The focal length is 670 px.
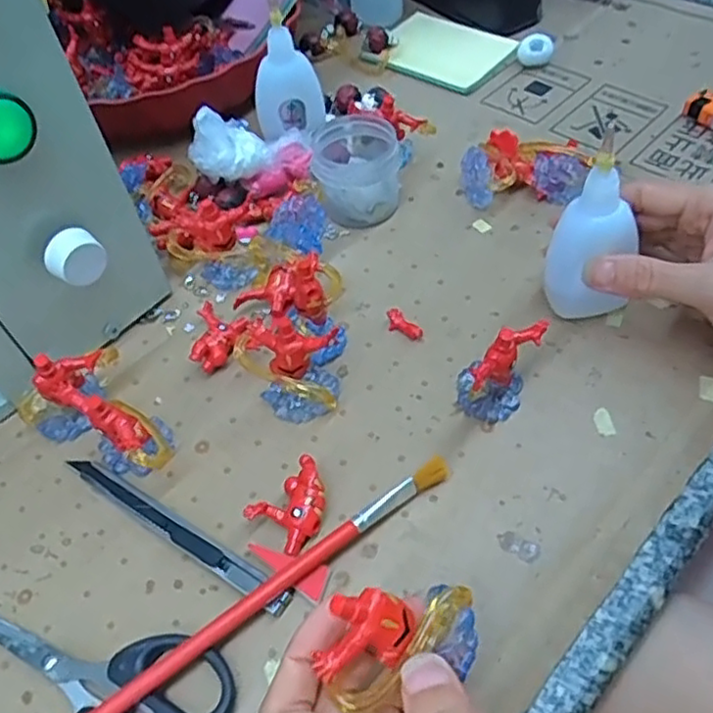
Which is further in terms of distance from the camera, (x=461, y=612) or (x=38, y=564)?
(x=38, y=564)

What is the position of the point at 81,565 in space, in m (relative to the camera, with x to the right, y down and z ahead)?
(-0.124, 0.095, 0.304)

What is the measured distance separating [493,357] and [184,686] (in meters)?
0.186

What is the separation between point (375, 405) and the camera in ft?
1.112

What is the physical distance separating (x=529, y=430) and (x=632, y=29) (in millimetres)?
392

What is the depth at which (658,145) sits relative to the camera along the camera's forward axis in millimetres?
444

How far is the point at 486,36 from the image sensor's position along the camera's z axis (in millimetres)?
545

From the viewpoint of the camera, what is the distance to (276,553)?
0.291 meters

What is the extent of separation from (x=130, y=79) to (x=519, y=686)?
48.8 cm

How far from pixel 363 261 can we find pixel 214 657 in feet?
0.758

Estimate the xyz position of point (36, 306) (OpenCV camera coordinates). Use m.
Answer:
(-0.161, -0.025, 0.337)

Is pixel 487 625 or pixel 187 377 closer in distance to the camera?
pixel 487 625

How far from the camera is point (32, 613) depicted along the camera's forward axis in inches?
11.48

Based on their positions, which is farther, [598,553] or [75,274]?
[75,274]

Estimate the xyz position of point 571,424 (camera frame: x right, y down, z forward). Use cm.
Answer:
(10.3, 3.3, 32.1)

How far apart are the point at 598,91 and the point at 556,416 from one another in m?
0.289

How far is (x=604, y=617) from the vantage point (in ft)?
0.903

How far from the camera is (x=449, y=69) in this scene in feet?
1.685

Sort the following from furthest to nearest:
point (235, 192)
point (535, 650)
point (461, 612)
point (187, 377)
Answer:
point (235, 192) > point (187, 377) > point (535, 650) > point (461, 612)

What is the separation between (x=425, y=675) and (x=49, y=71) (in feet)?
0.897

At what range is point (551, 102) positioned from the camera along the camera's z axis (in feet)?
1.602

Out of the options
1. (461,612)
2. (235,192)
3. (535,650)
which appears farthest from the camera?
(235,192)

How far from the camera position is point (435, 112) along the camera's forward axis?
48.9 centimetres
